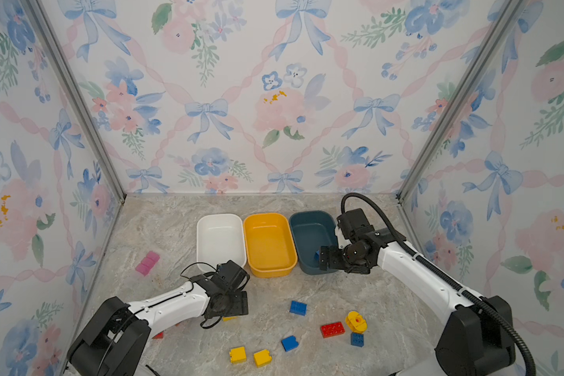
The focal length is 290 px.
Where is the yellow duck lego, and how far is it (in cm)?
(354, 320), 87.2 cm
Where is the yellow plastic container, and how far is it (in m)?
(272, 253), 1.038 m
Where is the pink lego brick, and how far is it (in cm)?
(151, 258), 102.1 cm
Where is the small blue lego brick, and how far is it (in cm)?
(357, 339), 84.6 cm
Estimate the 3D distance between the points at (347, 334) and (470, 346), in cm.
46.3
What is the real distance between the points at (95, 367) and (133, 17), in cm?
83.8
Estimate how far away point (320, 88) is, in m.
0.931
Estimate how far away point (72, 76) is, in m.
0.879
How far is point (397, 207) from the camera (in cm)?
122.6
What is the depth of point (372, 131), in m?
1.040
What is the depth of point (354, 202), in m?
1.212
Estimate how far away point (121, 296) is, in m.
0.947
